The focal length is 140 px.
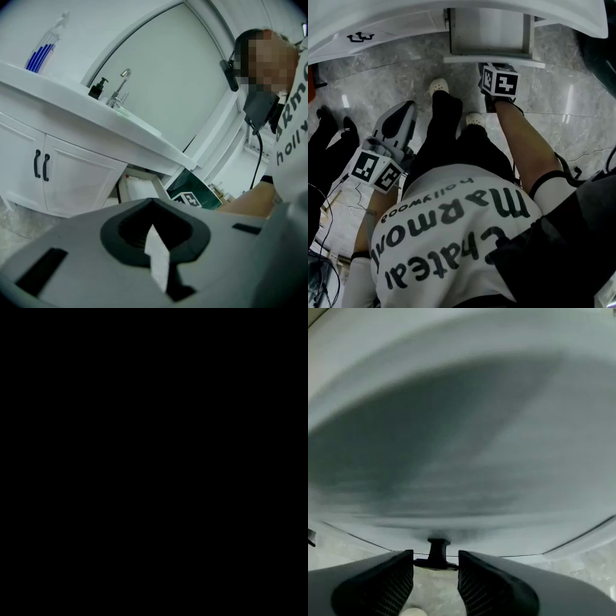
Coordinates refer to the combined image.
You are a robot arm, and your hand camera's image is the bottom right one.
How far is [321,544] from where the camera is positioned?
0.552m

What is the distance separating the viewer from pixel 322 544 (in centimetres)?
55.3

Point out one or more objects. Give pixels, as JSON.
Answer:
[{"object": "small black handle", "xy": [438, 552]}]

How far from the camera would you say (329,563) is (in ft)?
1.525

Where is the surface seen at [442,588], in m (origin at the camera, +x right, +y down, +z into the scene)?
(-0.062, 0.505, 0.408)

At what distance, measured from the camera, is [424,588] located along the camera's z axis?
411 mm

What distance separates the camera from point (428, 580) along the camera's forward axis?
0.435 meters

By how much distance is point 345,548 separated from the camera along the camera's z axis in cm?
53.6

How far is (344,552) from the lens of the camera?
0.517m

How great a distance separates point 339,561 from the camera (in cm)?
47.6
